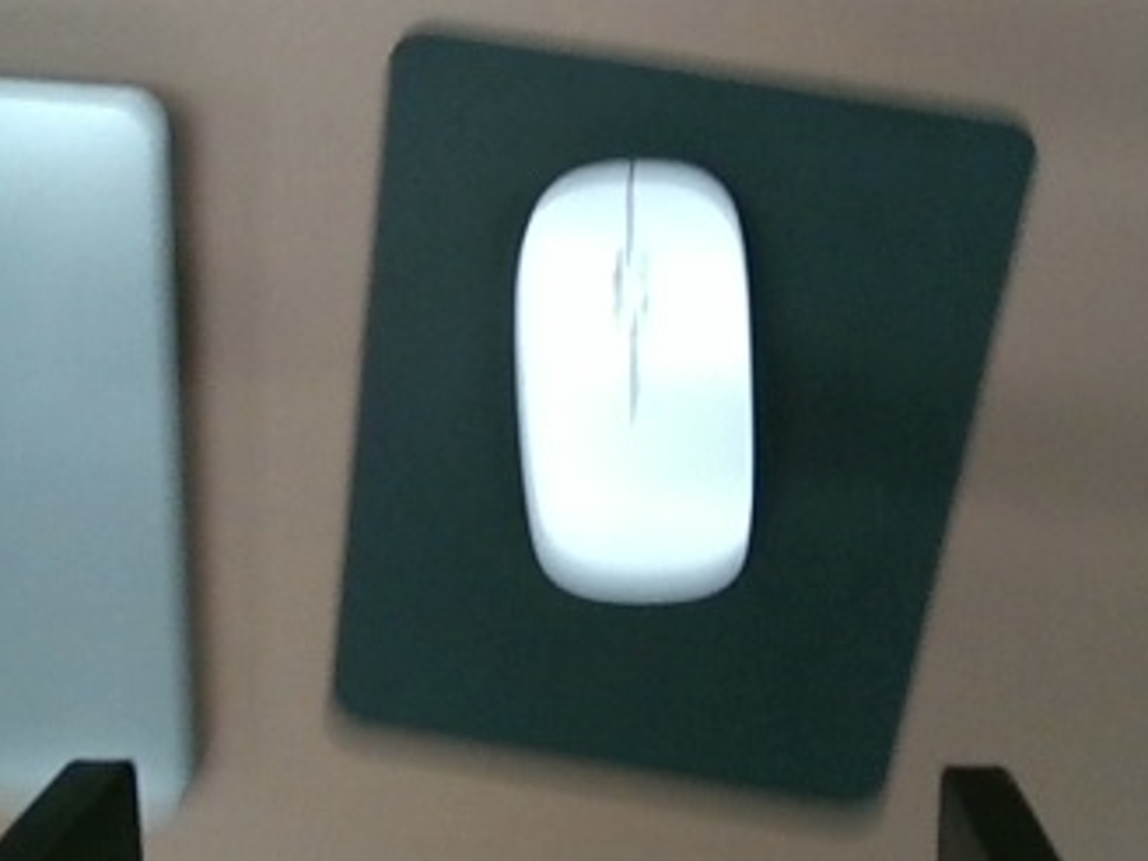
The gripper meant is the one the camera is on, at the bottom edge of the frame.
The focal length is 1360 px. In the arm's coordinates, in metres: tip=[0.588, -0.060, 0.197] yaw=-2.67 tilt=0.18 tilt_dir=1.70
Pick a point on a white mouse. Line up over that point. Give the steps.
White mouse: at (631, 316)
Spot straight below the gripper: (622, 404)
Error right in the image ~ 0.002 m
Error up in the image ~ 0.020 m
Image right, in the arm's axes = (cos(yaw), sin(yaw)) = (cos(-2.67), sin(-2.67)) = (-0.891, -0.454)
Image up, in the arm's axes = (-sin(yaw), cos(yaw)) = (0.454, -0.891)
Move = error right * image right + error up * image up = 0.002 * (-0.891, -0.454) + 0.020 * (0.454, -0.891) = (0.007, -0.019) m
Target = tip + move = (0.588, -0.060) + (0.007, -0.019) = (0.595, -0.079) m
Length of the move = sqrt(0.007**2 + (-0.019)**2) = 0.02025 m
Lined up already (within 0.02 m)? 0.02025 >= 0.02, so no
